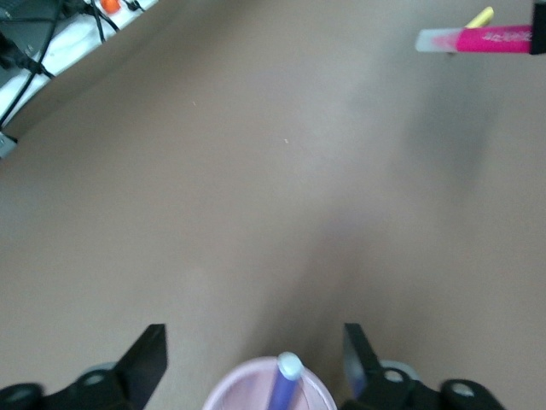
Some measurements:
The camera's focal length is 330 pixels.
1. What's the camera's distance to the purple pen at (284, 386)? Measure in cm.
I'd say 19.8 cm.
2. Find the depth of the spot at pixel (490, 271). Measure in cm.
Approximately 35.3 cm.
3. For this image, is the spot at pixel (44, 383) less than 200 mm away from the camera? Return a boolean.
false
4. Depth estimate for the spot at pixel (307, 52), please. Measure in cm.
Around 47.5 cm.
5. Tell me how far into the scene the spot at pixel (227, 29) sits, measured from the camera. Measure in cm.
48.3 cm or so.
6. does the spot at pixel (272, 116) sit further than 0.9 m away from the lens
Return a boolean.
false
